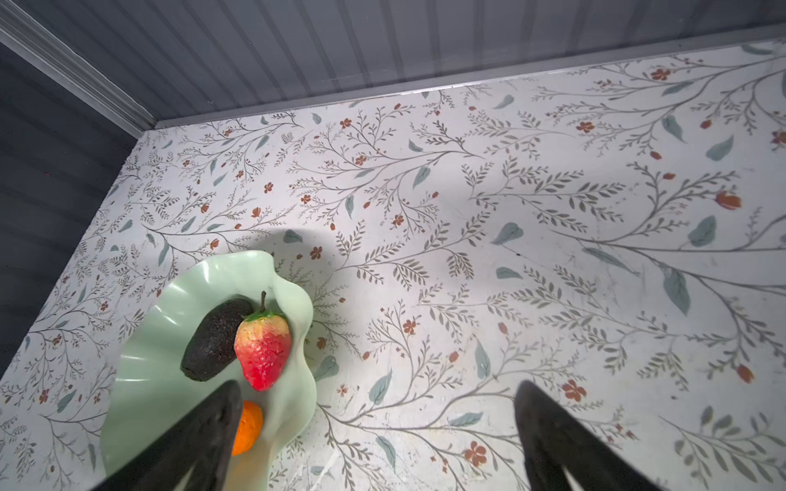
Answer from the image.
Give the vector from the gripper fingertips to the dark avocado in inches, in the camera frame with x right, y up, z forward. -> -6.4, -1.8, 7.3
